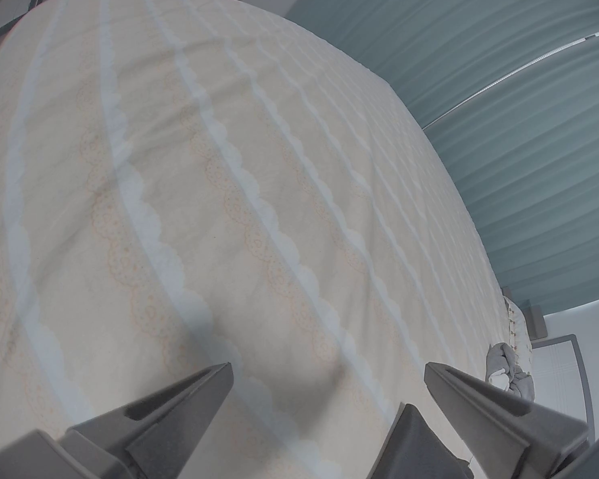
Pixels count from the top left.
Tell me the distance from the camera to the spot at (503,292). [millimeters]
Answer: Close to 1096 mm.
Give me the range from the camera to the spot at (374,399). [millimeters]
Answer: I'd estimate 135 mm.
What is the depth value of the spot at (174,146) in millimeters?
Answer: 135 mm.
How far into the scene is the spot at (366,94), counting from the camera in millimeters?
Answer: Depth: 495 mm.
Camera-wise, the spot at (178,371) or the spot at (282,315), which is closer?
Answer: the spot at (178,371)
